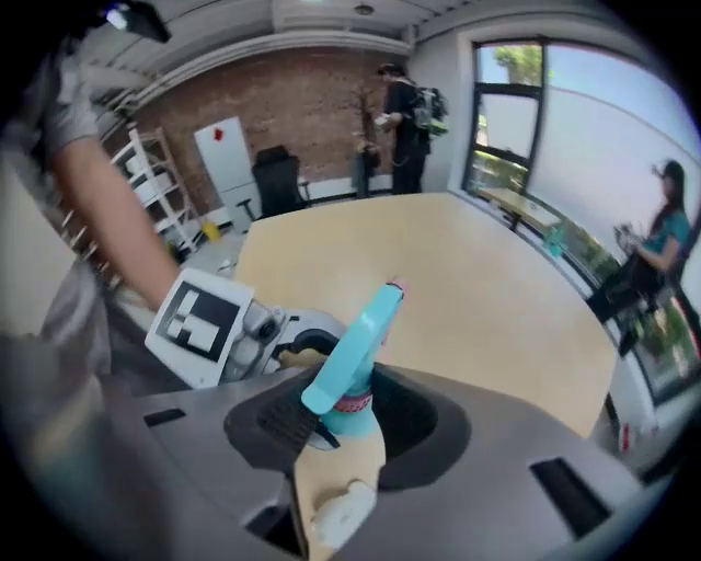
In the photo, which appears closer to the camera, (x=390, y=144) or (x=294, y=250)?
(x=294, y=250)

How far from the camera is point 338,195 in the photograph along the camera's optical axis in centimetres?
272.9

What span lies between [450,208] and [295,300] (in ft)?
2.340

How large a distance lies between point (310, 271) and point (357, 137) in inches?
113.52

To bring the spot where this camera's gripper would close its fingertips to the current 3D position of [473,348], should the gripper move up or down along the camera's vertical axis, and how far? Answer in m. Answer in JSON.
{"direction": "down", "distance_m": 0.067}

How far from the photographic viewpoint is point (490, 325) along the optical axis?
0.274m

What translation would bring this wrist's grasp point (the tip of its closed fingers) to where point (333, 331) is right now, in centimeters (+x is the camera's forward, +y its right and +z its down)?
(6.6, -1.1, -0.1)

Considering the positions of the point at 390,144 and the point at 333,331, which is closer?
the point at 333,331

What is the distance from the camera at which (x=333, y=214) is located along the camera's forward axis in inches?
23.49

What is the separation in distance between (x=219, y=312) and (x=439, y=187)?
3.004 meters

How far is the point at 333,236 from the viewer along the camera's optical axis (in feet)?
1.624

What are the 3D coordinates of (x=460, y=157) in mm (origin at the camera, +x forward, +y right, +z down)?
(1712, 1523, -1745)

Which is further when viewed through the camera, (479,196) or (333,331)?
(479,196)

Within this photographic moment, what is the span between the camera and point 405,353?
25.7 cm

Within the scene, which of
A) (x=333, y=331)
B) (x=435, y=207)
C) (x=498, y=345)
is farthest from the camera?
(x=435, y=207)

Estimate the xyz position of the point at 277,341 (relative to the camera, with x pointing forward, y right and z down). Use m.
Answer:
(0.143, -0.068, 0.055)

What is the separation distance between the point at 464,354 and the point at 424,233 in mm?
371

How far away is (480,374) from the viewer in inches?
8.62

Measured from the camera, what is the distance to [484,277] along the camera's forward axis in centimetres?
35.5

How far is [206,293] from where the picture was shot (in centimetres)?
10.7

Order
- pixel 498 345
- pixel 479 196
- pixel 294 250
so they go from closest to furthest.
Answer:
pixel 498 345 → pixel 294 250 → pixel 479 196

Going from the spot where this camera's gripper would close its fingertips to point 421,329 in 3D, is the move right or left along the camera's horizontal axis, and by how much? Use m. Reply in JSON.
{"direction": "right", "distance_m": 0.136}

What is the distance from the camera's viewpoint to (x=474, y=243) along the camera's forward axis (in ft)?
1.469

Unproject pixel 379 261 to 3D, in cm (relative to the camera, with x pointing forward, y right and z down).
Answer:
(40.8, 7.2, -5.4)

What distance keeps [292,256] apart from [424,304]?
1.154 feet

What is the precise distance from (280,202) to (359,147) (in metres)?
1.543

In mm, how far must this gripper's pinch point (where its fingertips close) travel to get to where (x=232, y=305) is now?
95
